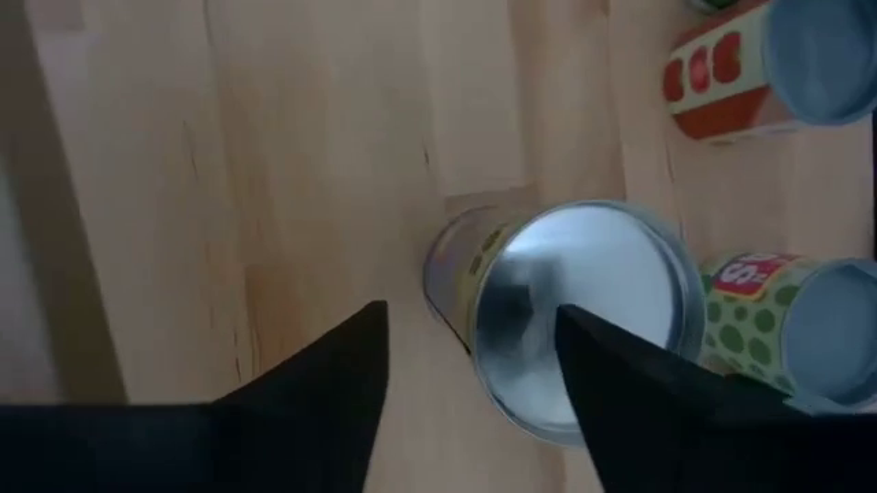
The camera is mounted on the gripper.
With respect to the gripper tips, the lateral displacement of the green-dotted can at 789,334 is 133 mm to the right.
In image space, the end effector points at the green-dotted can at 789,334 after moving down.
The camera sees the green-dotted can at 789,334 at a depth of 180 mm.
